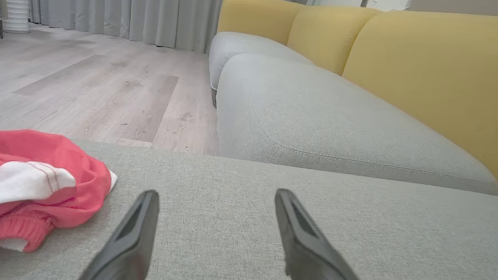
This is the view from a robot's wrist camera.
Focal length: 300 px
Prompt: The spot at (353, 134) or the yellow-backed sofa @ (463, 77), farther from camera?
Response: The yellow-backed sofa @ (463, 77).

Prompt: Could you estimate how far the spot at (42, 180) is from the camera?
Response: ~17.3 centimetres.

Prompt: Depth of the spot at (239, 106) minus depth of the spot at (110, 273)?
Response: ~81.4 centimetres.

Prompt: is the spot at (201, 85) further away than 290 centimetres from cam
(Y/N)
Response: N.

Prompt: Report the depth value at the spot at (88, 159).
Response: ~23.7 centimetres.

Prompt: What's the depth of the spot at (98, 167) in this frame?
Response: ~23.2 centimetres.

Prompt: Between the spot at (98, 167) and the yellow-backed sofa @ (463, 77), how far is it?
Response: ~101.3 centimetres.

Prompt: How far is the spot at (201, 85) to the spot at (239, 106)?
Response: ~136.0 centimetres.

